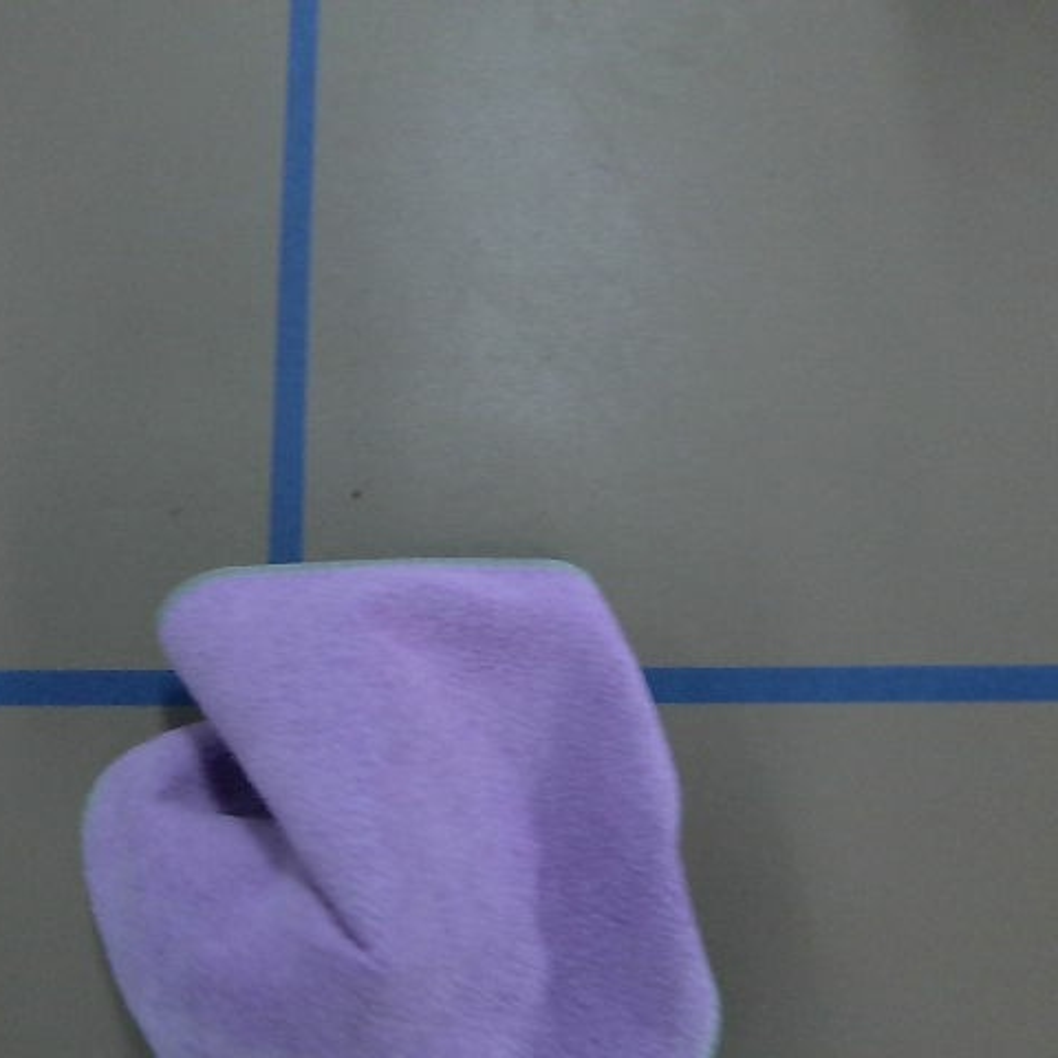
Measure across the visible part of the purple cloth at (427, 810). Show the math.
True size ~ 14.8 cm
Edges: (89, 810), (677, 810)
Apparent size = 677 - 89 = 588 px
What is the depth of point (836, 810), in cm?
27.5
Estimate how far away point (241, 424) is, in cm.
31.0
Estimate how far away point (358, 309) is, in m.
0.320
